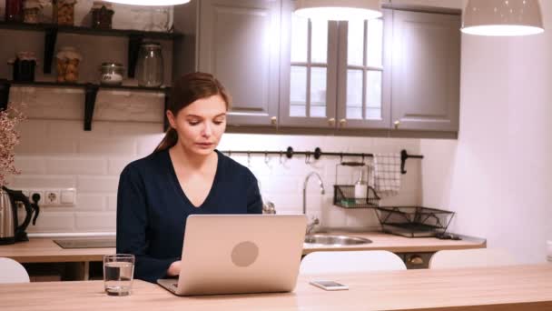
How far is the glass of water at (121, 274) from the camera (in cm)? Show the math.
Opposite edges: (118, 253), (118, 295)
Actual size ≈ 10.9 cm
Size in the image = 295 - 253 = 42 px
Focal length ≈ 770 px
Depth = focal length × actual size / size in the image = 770 × 10.9 / 42 = 199.8 cm
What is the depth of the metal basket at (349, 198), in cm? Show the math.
Opposite edges: (333, 197), (380, 198)
Actual size ≈ 26.8 cm
Size in the image = √((380 - 333)² + (198 - 197)²) = 47 px
Depth = focal length × actual size / size in the image = 770 × 26.8 / 47 = 439.1 cm
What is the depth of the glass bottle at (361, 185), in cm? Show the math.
Opposite edges: (361, 167), (360, 203)
Actual size ≈ 20.2 cm
Size in the image = √((361 - 360)² + (203 - 167)²) = 36 px
Depth = focal length × actual size / size in the image = 770 × 20.2 / 36 = 432.1 cm
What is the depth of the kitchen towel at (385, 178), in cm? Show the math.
Opposite edges: (387, 154), (387, 196)
Actual size ≈ 24.3 cm
Size in the image = 196 - 154 = 42 px
Depth = focal length × actual size / size in the image = 770 × 24.3 / 42 = 445.5 cm
